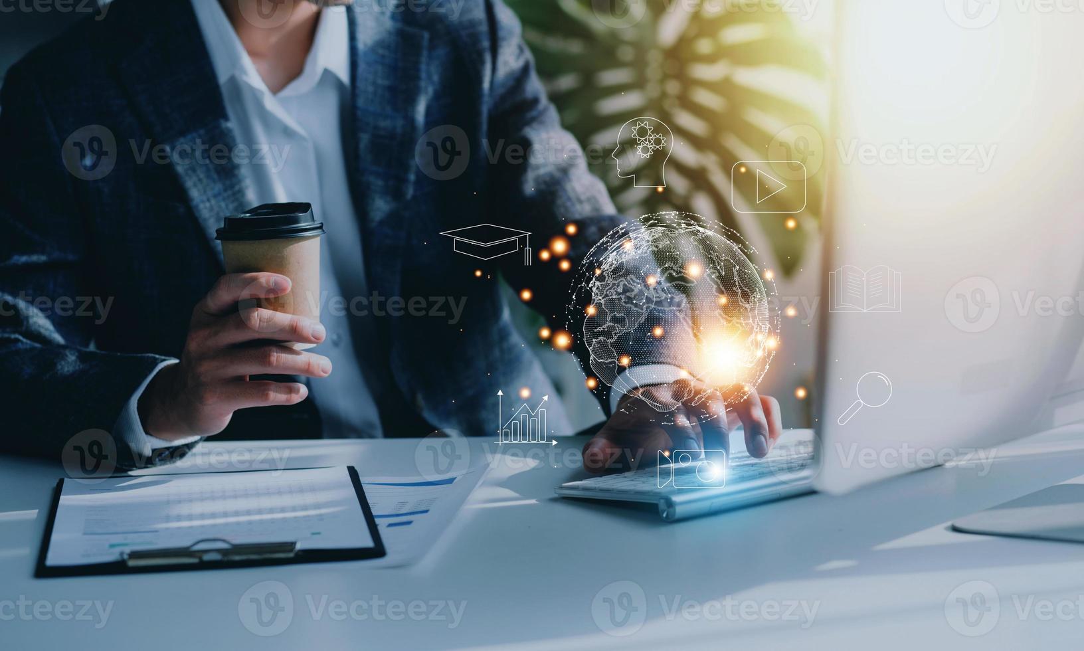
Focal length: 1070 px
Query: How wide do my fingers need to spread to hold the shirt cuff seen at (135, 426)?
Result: about 7.8 centimeters
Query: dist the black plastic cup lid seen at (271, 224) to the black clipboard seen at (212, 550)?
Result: about 24.7 centimeters
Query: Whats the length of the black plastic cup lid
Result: about 7.9 centimeters
